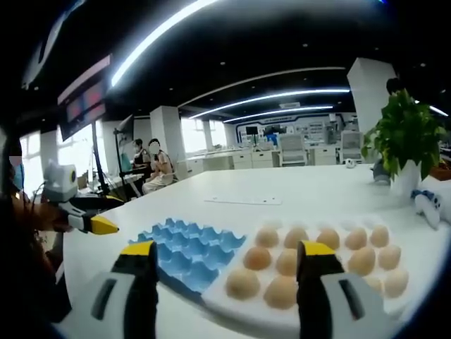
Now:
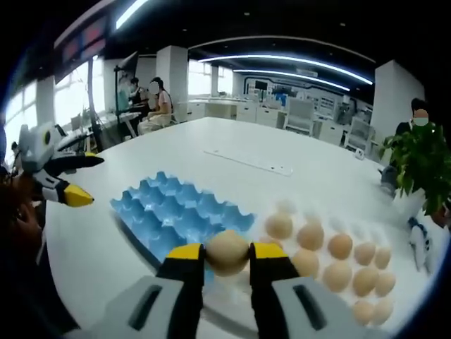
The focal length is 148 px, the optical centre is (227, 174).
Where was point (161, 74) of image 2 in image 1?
[156, 135]
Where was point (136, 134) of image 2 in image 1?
[141, 194]
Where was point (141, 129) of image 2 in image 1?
[146, 190]
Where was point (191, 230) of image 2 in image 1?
[195, 253]
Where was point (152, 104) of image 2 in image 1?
[153, 166]
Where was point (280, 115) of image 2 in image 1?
[274, 154]
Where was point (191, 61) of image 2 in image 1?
[182, 118]
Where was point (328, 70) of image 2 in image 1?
[308, 96]
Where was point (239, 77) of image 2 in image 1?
[230, 127]
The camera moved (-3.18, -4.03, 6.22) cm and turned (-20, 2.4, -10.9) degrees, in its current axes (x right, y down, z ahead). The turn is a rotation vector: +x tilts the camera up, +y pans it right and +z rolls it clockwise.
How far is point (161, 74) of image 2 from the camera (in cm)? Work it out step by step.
In image 1: (156, 135)
Lens distortion: too large to triangulate
Depth by eye ≈ 317.8 cm
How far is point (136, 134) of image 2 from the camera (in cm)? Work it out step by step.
In image 1: (141, 194)
Lens distortion: too large to triangulate
Depth by eye ≈ 190.1 cm
